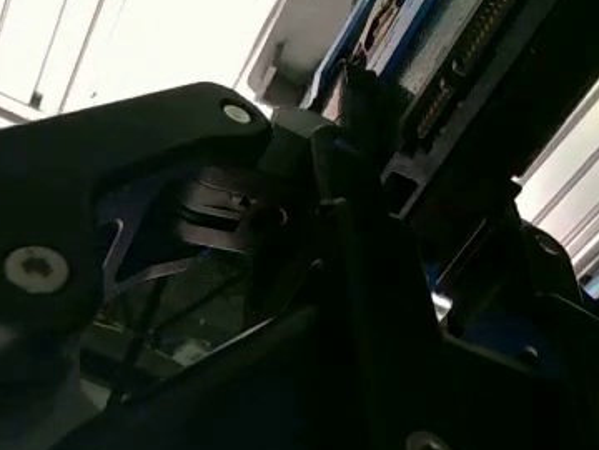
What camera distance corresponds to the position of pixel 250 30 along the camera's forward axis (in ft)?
1.692

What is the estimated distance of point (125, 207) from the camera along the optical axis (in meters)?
0.092

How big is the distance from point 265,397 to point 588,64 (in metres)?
0.077

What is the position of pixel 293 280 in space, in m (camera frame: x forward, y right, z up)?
(0.106, -0.001, -0.009)

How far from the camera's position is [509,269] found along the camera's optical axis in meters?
0.118

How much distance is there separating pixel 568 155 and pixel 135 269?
0.523 m

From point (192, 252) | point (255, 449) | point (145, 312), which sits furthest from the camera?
point (145, 312)

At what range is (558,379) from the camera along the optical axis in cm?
8.8

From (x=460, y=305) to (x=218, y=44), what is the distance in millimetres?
439

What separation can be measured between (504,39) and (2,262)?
0.083 meters

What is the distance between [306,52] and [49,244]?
0.459m

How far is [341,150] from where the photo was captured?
0.114 metres

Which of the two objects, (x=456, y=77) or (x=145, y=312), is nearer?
(x=456, y=77)

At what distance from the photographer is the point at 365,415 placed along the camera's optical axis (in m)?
0.068

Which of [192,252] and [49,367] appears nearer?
[49,367]

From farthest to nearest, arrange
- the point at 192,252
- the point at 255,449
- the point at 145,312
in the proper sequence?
the point at 145,312
the point at 192,252
the point at 255,449

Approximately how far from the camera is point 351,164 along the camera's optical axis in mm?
110

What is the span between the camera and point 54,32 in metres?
0.535

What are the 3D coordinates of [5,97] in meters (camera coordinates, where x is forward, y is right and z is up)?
(0.574, -0.245, 0.108)

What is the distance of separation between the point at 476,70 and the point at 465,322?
4.7cm

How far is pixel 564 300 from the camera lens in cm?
11.0

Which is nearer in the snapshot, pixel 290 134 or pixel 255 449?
pixel 255 449

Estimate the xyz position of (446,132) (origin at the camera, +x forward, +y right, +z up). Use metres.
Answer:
(0.118, 0.027, 0.017)
